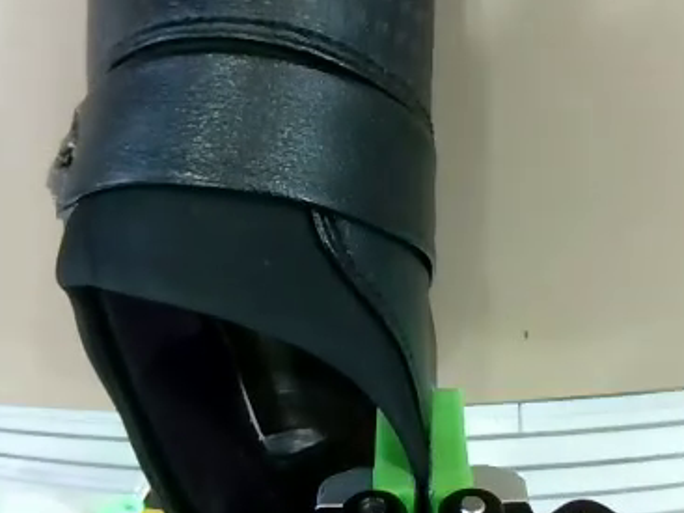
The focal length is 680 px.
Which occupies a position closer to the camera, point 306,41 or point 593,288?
point 306,41

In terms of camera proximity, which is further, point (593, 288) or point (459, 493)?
point (593, 288)

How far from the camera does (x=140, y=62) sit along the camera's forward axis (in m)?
0.108

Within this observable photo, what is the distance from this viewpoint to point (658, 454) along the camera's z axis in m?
0.412

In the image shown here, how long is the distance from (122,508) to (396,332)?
0.501 m

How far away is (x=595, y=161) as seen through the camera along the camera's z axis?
0.196m

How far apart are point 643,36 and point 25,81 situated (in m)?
0.206

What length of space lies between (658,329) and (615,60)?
96 mm

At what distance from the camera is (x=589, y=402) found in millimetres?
402

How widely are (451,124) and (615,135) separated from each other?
51 mm

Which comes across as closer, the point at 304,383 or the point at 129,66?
the point at 129,66

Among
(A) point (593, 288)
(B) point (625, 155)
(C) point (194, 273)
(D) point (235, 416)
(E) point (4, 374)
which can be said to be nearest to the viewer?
(C) point (194, 273)

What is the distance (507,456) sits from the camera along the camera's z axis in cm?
43.4

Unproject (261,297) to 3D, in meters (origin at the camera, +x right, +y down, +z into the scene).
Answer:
(-0.012, 0.006, 0.102)

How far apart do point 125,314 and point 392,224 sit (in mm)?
50

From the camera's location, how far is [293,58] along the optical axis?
107 mm

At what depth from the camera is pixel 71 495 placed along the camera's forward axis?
1.756 feet

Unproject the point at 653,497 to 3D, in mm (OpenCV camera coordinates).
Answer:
(221, 176, 431)

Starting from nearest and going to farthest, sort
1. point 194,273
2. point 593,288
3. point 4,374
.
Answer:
point 194,273
point 593,288
point 4,374

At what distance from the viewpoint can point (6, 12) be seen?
0.208m

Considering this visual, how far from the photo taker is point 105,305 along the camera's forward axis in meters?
0.113

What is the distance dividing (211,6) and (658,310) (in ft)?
0.591

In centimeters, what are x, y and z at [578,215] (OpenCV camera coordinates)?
(7.5, -1.3, 20.5)
